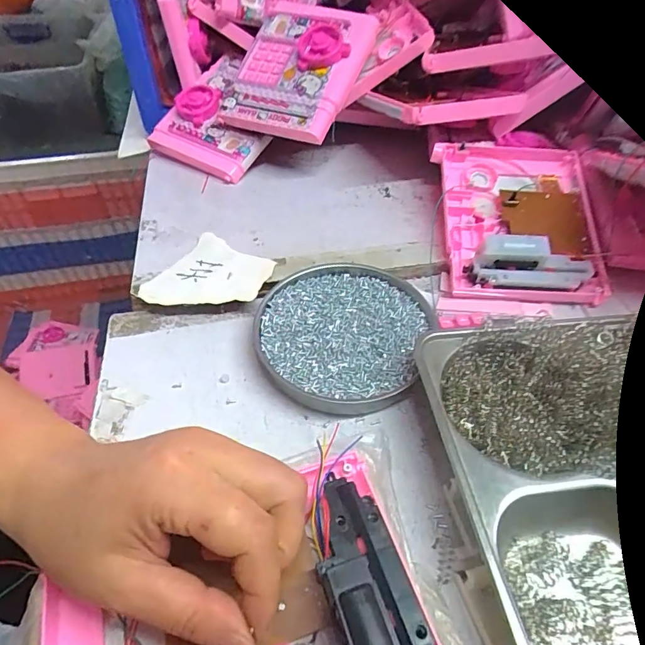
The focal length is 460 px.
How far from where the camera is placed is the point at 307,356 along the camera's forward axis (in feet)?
1.127

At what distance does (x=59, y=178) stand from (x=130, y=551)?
114.1 cm

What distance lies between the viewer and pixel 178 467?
17.8 centimetres

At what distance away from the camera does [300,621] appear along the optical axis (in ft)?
0.691

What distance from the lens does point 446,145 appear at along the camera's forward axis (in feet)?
1.486

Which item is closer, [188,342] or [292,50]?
[188,342]

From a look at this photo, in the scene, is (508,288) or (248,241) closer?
(508,288)

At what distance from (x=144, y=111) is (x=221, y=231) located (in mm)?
239

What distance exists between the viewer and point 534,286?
0.380 metres

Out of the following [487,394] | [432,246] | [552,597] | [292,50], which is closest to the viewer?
[552,597]

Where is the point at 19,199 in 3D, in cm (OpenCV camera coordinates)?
(-73.1, -29.6, 109.9)

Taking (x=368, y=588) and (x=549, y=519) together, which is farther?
(x=549, y=519)

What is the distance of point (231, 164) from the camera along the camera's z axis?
1.623ft

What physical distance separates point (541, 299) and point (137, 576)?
13.97 inches

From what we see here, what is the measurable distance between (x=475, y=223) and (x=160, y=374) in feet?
0.993

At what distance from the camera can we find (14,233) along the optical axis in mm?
1143

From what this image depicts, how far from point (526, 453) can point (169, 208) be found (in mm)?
396

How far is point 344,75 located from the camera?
478mm

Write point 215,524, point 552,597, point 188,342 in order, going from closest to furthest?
point 215,524
point 552,597
point 188,342

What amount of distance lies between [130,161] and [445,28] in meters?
0.766

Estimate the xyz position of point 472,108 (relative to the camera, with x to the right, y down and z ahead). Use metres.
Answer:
(0.148, -0.211, 0.450)

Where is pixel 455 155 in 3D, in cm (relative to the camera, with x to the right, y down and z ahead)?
(13.1, -16.5, 44.9)

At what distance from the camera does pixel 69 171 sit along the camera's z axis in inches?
42.05
